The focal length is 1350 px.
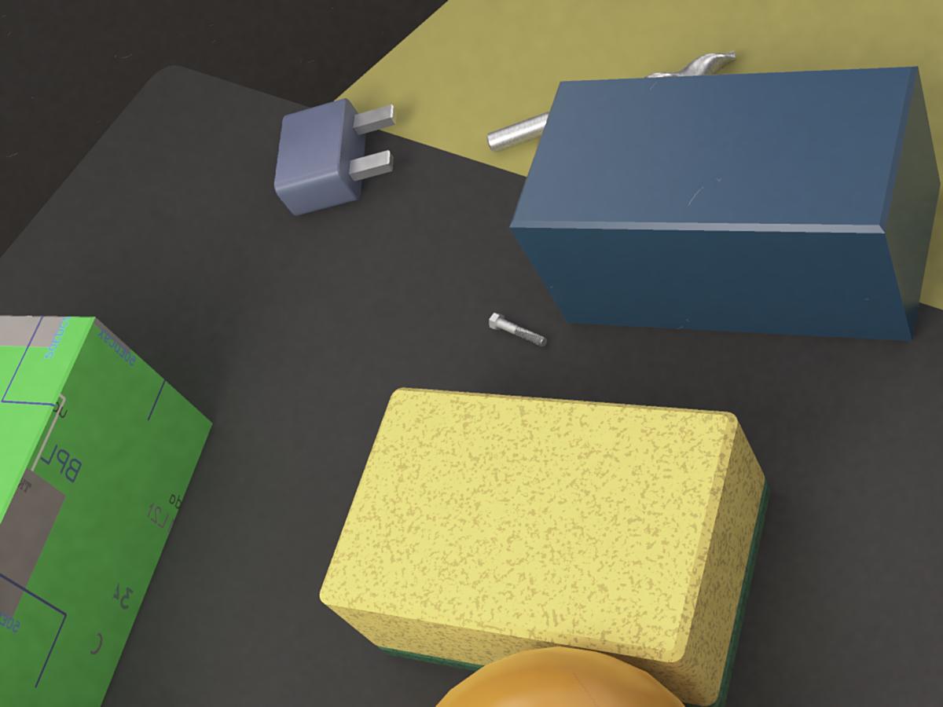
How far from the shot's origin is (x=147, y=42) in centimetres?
71.1

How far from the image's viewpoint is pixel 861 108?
1.138 feet

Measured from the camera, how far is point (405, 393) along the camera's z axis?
0.371 m

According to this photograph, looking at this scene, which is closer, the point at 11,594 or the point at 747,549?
the point at 747,549

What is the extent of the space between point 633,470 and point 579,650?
0.050 m

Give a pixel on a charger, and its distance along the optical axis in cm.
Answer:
[328,155], 47.1 cm

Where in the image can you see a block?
(736, 202)

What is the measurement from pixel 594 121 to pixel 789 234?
72 millimetres

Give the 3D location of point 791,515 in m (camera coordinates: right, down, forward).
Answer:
(0.084, 0.042, 0.352)

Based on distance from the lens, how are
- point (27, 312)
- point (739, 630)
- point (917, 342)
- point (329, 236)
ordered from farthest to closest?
point (27, 312), point (329, 236), point (917, 342), point (739, 630)

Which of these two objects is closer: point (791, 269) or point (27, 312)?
point (791, 269)

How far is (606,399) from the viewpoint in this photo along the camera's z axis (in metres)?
0.394

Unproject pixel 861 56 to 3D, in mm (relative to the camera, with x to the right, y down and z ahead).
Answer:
(123, -94, 425)

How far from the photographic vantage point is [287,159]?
47.9 cm

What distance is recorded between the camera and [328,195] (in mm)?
475

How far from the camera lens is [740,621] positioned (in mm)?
339

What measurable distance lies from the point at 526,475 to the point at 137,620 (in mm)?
150

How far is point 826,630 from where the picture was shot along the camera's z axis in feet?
1.089

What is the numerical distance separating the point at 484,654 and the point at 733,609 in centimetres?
6.4
